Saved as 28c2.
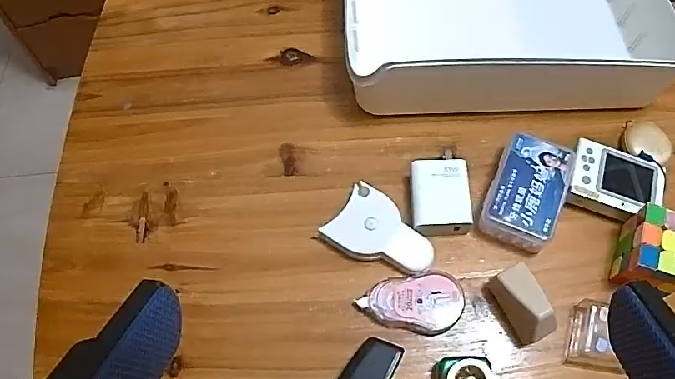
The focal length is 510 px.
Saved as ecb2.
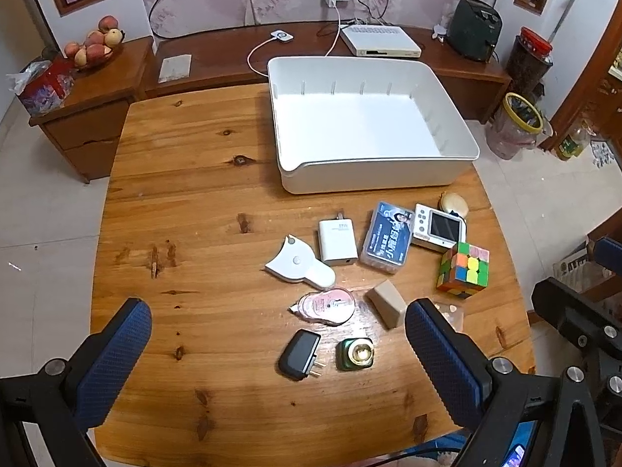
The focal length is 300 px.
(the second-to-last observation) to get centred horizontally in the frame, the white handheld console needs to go left.
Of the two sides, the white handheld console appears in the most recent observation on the right.
